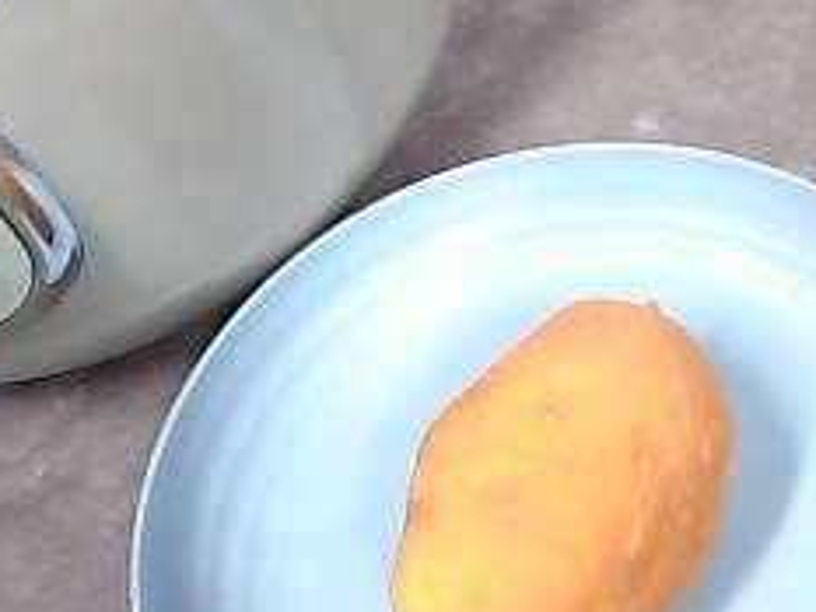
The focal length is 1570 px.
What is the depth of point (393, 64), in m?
0.402
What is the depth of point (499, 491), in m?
0.311
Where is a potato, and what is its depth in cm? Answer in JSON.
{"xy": [569, 501], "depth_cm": 30.9}
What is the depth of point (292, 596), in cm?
36.7
